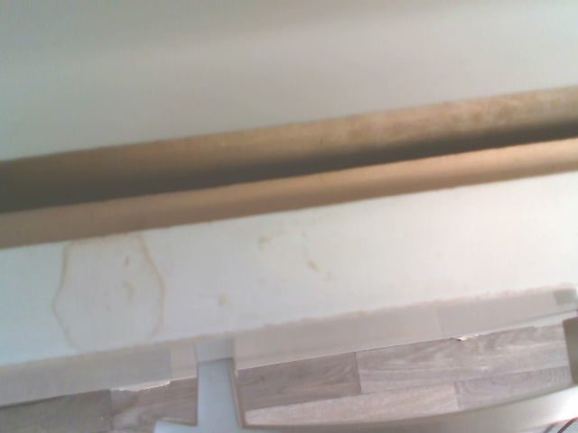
* **the spot at (451, 354) distance from lens:** 90.4 centimetres
* **sensor-to-spot at (492, 373) distance:** 89.9 centimetres
* **the spot at (440, 377) observed depth:** 89.5 centimetres
* **camera range to the spot at (321, 387):** 88.4 centimetres
* **the spot at (554, 377) camera range:** 89.8 centimetres
* **the spot at (550, 354) z-depth:** 90.8 centimetres
* **the spot at (451, 354) → the spot at (550, 354) length:** 16.3 centimetres
